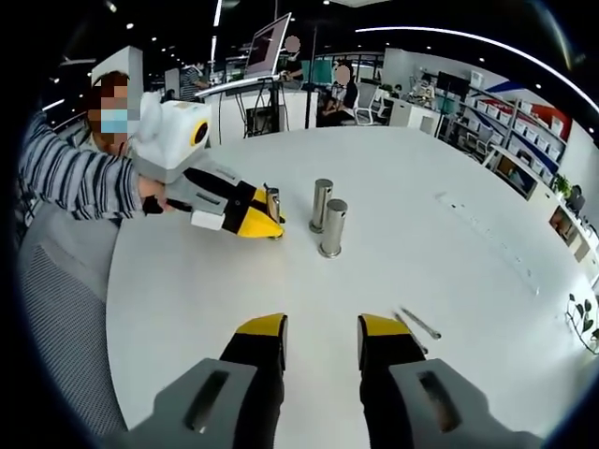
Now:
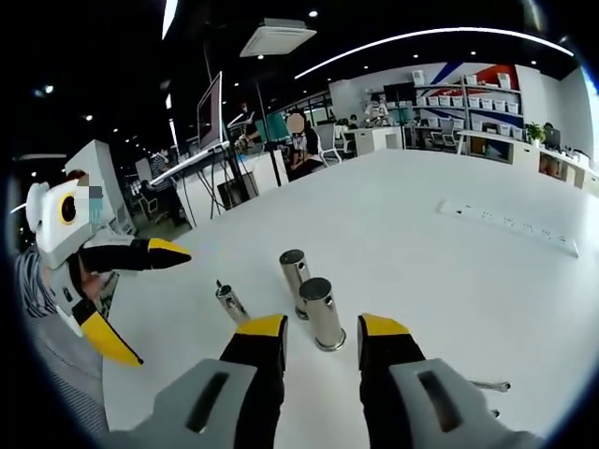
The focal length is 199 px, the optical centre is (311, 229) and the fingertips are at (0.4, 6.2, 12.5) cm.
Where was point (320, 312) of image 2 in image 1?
[335, 222]
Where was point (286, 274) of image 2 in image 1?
[316, 193]
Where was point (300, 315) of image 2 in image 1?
[313, 229]
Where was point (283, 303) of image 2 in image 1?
[301, 217]
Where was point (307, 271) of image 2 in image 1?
[330, 196]
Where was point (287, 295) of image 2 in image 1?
[308, 212]
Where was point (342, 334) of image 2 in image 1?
[338, 248]
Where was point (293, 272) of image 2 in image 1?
[321, 193]
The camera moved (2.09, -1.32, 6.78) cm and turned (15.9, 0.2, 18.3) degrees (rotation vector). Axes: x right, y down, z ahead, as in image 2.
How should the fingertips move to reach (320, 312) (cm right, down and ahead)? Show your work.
Match in image 1: (335, 222)
Lens distortion: too large to triangulate
Depth ≈ 11.2 cm
Right of the camera ≈ 0.5 cm
Down from the camera ≈ 5.0 cm
From the fingertips = (right, down, depth) − fingertips = (0.5, 5.0, 11.2) − (0.4, 6.2, 12.5) = (0.1, -1.2, -1.3) cm
Between the fingers? maybe
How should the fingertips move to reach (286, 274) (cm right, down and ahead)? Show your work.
Match in image 1: (316, 193)
Lens distortion: small
Without the rotation = (316, 193) rotated by (-15.9, -0.2, -18.3) degrees = (313, 248)
Shift in x = 313 − 286 = 27 px
Pixels from centre = 313 − 311 = 2 px
Depth = (focal length × move right − pixels from centre × move ahead) / shift = (199 × 2.09 − 2 × 6.78) / 27 = (415.91 − 13.56) / 27 = 402.35 / 27 = 14.9 cm
Right of the camera = (x − centre x) × depth / focal length = (286 − 311) × 14.9 / 199 = -1.9 cm
Down from the camera = (y − centre y) × depth / focal length = (274 − 229) × 14.9 / 199 = 3.4 cm
From the fingertips = (right, down, depth) − fingertips = (-1.9, 3.4, 14.9) − (0.4, 6.2, 12.5) = (-2.3, -2.8, 2.4) cm
Between the fingers? no
